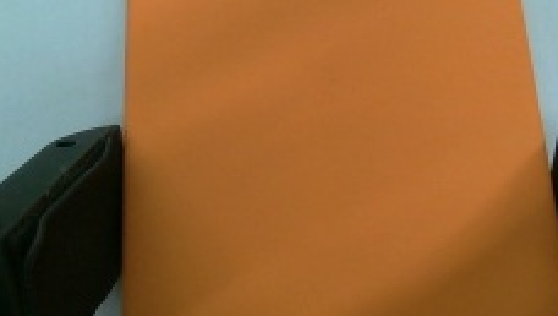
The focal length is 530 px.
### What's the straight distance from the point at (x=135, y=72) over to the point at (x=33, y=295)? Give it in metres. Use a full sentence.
Taking depth into account, the point at (x=135, y=72) and the point at (x=33, y=295) are 0.042m apart.

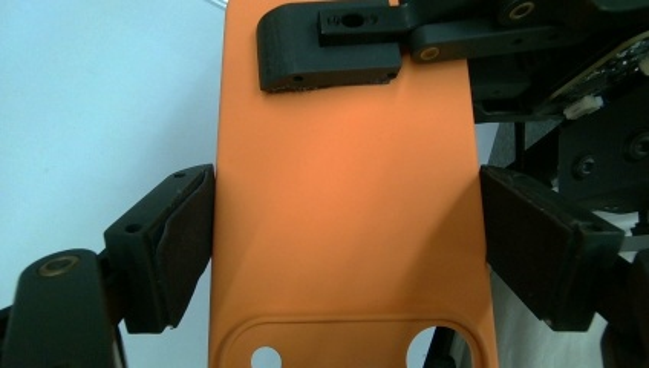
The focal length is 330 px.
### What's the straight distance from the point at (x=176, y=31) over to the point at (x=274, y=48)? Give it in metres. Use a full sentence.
Taking depth into account, the point at (x=176, y=31) and the point at (x=274, y=48) are 0.183m apart.

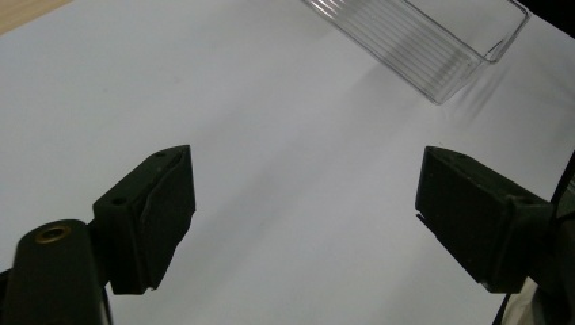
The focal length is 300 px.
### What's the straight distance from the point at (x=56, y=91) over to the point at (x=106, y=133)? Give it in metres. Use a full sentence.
Taking depth into account, the point at (x=56, y=91) and the point at (x=106, y=133) are 0.063m apart.

